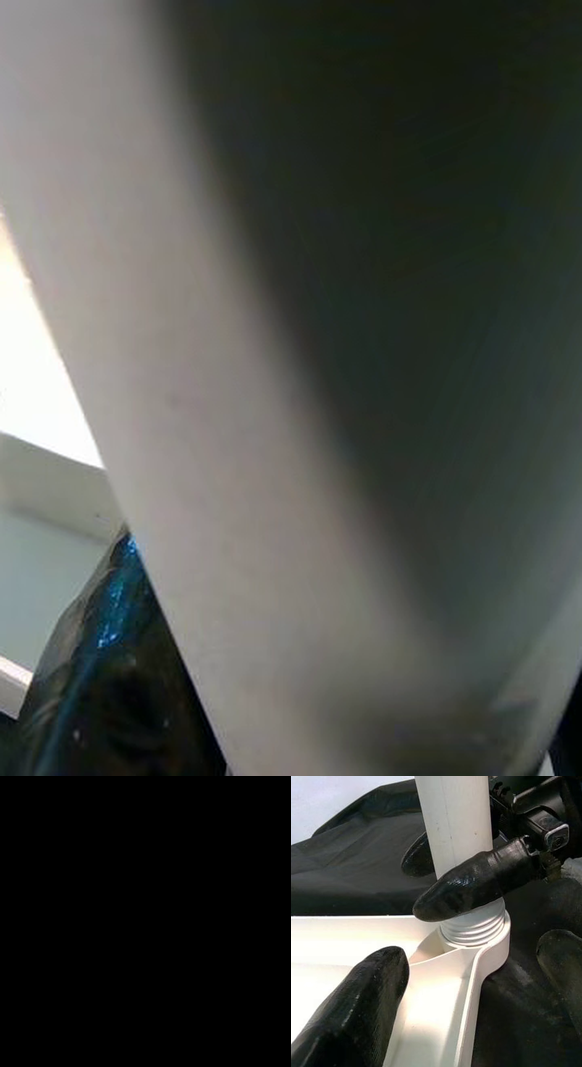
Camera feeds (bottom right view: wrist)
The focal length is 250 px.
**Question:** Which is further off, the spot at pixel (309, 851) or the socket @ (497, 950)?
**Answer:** The spot at pixel (309, 851), it's more distant.

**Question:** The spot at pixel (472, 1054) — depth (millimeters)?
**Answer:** About 160 millimeters.

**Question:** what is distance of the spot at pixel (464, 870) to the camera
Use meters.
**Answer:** It's about 0.130 meters away.

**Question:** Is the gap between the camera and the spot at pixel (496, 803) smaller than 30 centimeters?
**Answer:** Yes.

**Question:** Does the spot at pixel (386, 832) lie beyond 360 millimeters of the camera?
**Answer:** Yes.

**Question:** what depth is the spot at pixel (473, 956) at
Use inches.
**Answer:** 7.0 inches, roughly.

